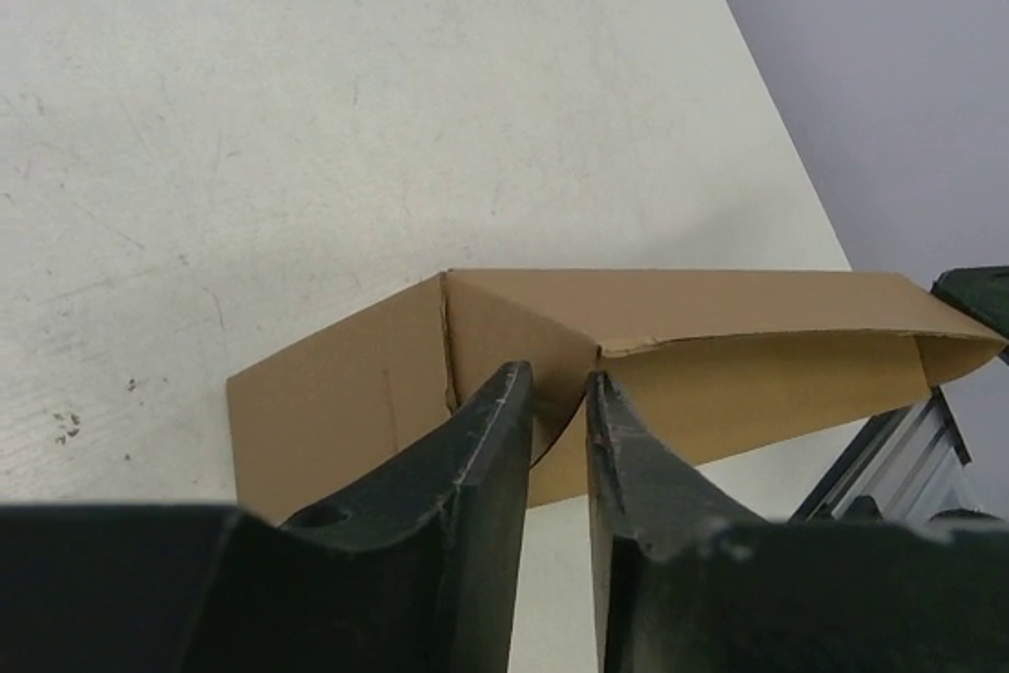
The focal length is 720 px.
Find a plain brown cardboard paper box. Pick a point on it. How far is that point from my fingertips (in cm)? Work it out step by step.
Where the fingertips would meet: at (556, 384), depth ≈ 14.9 cm
Plain brown cardboard paper box: at (736, 362), depth ≈ 28.8 cm
Ahead = object depth - fingertip depth = 28.8 - 14.9 = 13.9 cm
Right of the fingertips ≈ 6.7 cm
Down from the fingertips ≈ 0.7 cm
Total distance = sqrt(ahead^2 + right^2 + down^2) = sqrt(13.9^2 + 6.7^2 + 0.7^2) = 15.4 cm
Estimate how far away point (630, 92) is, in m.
0.55
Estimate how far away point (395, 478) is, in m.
0.09
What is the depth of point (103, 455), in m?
0.27
